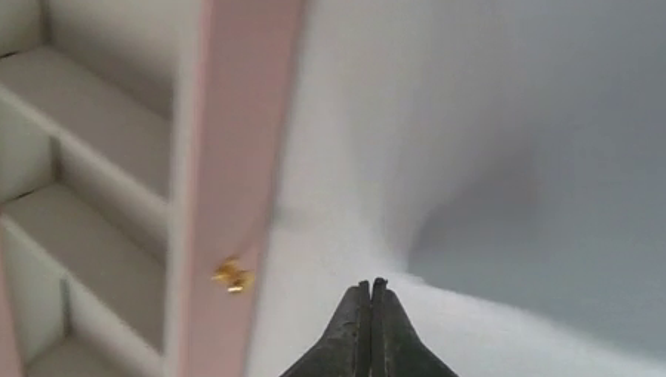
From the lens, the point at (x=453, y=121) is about 131 millimetres away.
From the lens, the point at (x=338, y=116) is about 149 millimetres away.
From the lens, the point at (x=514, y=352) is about 142 millimetres away.
